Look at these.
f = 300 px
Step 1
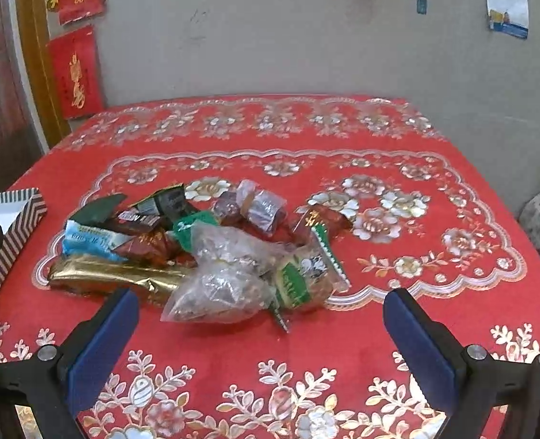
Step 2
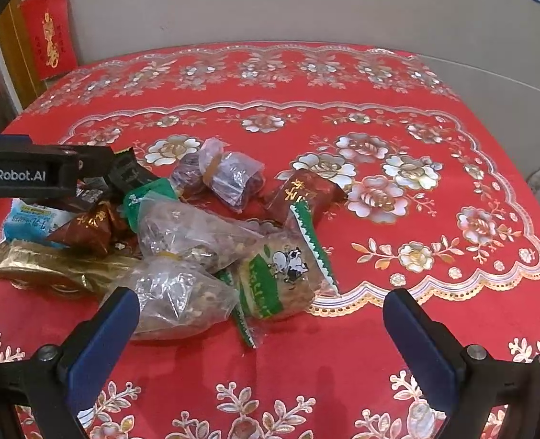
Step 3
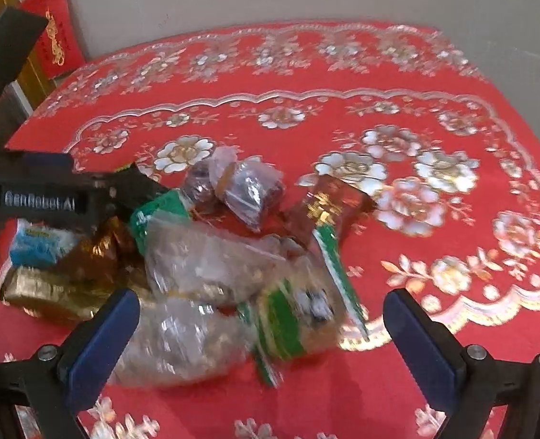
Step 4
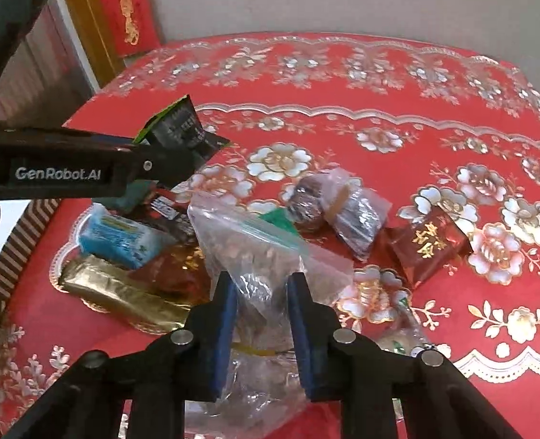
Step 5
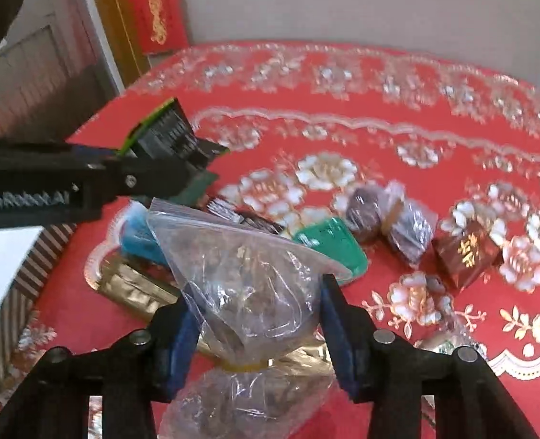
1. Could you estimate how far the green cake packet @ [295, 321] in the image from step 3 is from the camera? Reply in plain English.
The camera is separated from the green cake packet @ [295, 321] in the image from step 3 by 139 mm.
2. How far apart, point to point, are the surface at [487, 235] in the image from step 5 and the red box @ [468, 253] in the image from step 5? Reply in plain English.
Straight-line distance, the surface at [487, 235] in the image from step 5 to the red box @ [468, 253] in the image from step 5: 34 mm.
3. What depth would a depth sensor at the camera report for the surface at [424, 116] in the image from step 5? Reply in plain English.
The range from the camera to the surface at [424, 116] in the image from step 5 is 332 mm.
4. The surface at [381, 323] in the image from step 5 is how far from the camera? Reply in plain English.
In camera coordinates, the surface at [381, 323] in the image from step 5 has a depth of 183 mm.
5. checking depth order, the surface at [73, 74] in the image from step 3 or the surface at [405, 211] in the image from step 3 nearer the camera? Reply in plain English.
Comparing how far the surface at [73, 74] in the image from step 3 and the surface at [405, 211] in the image from step 3 are from the camera, the nearer is the surface at [405, 211] in the image from step 3.
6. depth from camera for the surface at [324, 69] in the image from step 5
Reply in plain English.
Relative to the camera, the surface at [324, 69] in the image from step 5 sits at a depth of 434 mm.
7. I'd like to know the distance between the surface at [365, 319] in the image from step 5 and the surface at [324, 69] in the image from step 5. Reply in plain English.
Between the surface at [365, 319] in the image from step 5 and the surface at [324, 69] in the image from step 5, the distance is 449 mm.
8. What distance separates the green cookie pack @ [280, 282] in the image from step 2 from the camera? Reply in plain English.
The camera's distance to the green cookie pack @ [280, 282] in the image from step 2 comes out to 157 mm.
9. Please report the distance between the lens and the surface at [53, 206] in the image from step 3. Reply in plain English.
The surface at [53, 206] in the image from step 3 is at a depth of 104 mm.
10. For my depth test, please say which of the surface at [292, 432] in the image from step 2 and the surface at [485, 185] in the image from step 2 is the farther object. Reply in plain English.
Comparing how far the surface at [292, 432] in the image from step 2 and the surface at [485, 185] in the image from step 2 are from the camera, the farther is the surface at [485, 185] in the image from step 2.
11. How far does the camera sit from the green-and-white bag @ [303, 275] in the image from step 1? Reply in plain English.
The photo places the green-and-white bag @ [303, 275] in the image from step 1 at a depth of 221 mm.
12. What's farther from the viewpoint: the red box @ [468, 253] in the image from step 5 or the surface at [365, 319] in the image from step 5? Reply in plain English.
Of the pair the red box @ [468, 253] in the image from step 5 and the surface at [365, 319] in the image from step 5, the one farther out is the red box @ [468, 253] in the image from step 5.
